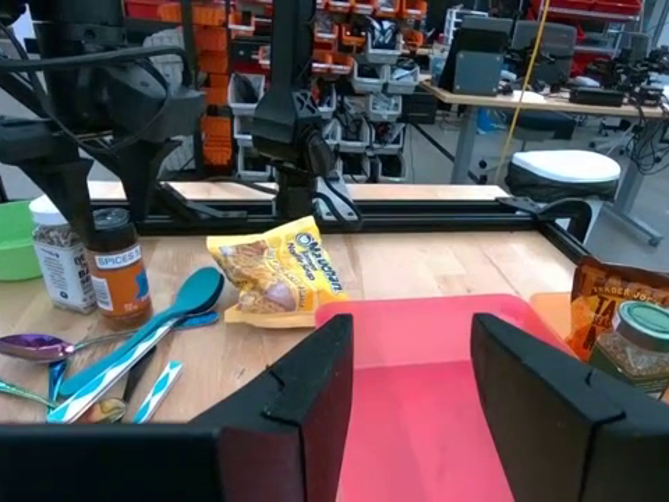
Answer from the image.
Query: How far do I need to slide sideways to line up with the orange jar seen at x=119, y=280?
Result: Left by 227 mm.
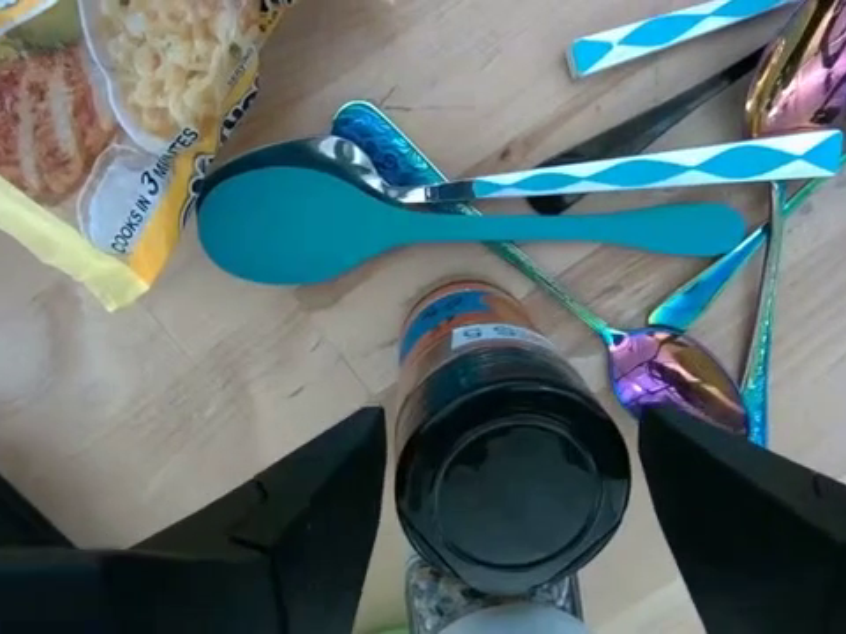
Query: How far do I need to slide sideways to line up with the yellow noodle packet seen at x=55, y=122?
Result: Left by 106 mm.
